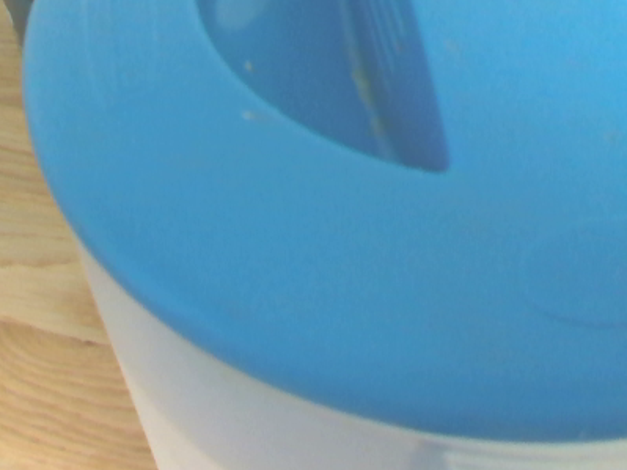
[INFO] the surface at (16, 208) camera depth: 39 centimetres
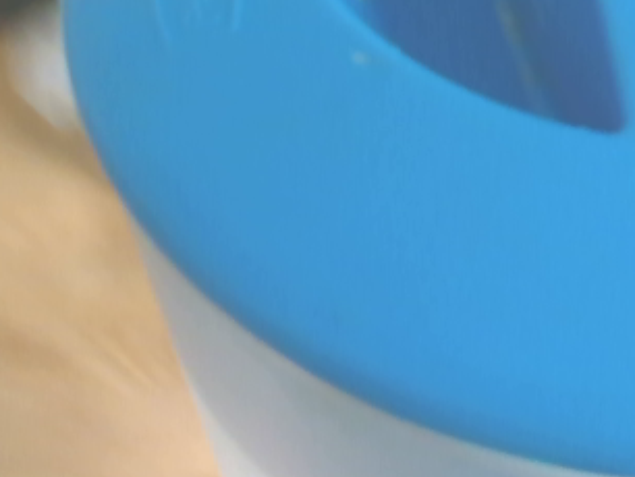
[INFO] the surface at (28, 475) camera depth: 54 centimetres
